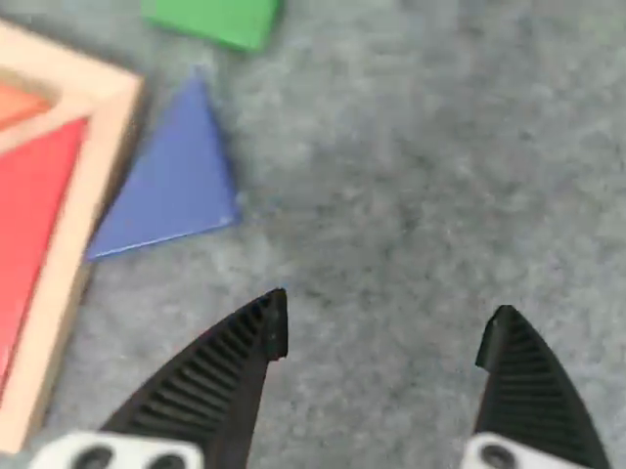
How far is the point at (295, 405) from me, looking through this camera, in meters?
0.155 m.
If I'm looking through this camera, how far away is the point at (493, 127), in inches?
5.8 in.
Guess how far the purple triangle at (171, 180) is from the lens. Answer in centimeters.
13.8 cm.
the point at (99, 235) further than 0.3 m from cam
No.
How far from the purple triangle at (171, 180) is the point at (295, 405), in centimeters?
8.8 cm.
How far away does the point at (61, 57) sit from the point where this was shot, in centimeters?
13.4 cm.
